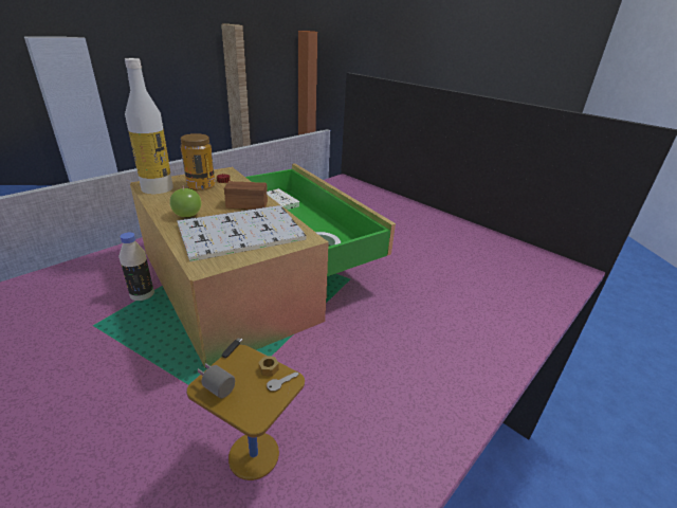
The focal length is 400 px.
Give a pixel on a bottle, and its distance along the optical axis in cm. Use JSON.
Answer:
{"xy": [135, 268], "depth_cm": 93.1}

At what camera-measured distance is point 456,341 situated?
0.91 metres

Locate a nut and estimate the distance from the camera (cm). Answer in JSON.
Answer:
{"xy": [269, 362], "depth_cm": 59.3}

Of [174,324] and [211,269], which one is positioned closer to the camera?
[211,269]

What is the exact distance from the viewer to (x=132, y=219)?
4.297 feet

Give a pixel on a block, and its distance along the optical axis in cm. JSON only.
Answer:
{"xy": [245, 195], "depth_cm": 93.1}

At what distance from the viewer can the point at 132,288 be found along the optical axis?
0.96 meters

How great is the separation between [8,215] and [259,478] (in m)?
0.98

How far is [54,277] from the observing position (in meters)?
1.04

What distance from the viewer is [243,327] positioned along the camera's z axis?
0.81 metres

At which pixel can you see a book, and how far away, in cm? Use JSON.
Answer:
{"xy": [238, 232], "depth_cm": 82.9}

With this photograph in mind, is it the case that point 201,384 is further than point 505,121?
No

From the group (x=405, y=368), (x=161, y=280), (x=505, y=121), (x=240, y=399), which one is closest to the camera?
(x=240, y=399)

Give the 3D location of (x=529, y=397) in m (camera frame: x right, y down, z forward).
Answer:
(0.738, 0.554, 1.541)

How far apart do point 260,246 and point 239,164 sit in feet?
2.73

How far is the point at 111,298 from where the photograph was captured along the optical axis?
0.98 meters

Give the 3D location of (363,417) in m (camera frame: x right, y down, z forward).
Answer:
(0.045, 0.298, 0.726)

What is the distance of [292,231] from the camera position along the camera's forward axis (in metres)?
0.84

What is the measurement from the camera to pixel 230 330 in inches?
31.08

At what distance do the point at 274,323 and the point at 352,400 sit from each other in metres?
0.23

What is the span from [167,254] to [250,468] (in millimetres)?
445
